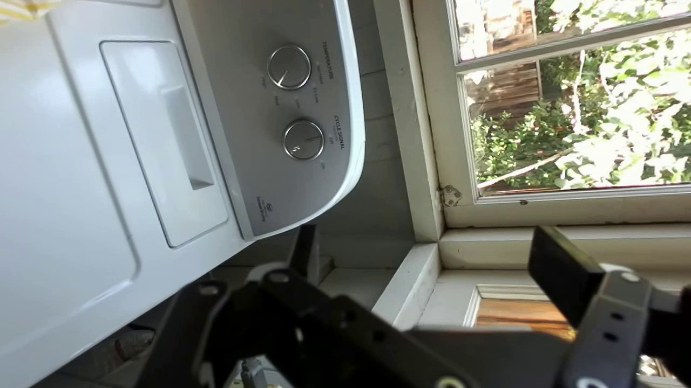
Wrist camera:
<question>What depth does the camera see the point at (19, 286) at? Measure in cm.</question>
<answer>30.0 centimetres</answer>
<question>Which has the larger depth value, the point at (428, 334) or the point at (258, 59)?</question>
<answer>The point at (258, 59)</answer>
<question>Are the camera and the point at (422, 149) separated by more than 30 centimetres? Write 1 for yes and 0 for no.</question>
<answer>1</answer>
<question>What's the 3D distance the point at (258, 59) to the point at (428, 334)? Measure in cm.</question>
<answer>39.7 centimetres</answer>
<question>Is the point at (517, 291) farther from the camera than the point at (176, 265), or is it the other way around?</question>
<answer>The point at (517, 291)</answer>
<question>camera to the point at (58, 263) distance pls
Measure in cm.</question>
<answer>32.3 centimetres</answer>
